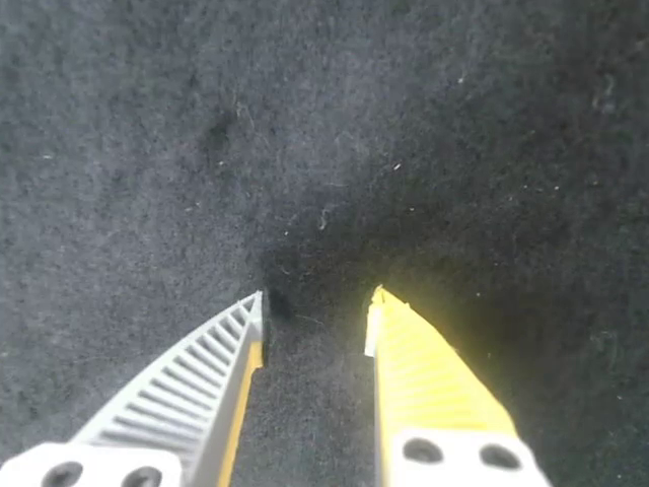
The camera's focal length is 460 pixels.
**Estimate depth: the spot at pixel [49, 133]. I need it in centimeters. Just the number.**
11.0

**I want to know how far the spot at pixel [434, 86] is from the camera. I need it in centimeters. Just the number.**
10.6

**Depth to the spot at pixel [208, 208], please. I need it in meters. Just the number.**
0.116

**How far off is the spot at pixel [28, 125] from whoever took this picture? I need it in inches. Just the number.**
4.3

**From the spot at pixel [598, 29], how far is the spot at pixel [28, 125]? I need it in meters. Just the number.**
0.133

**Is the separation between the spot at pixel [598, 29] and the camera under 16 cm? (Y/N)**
Y

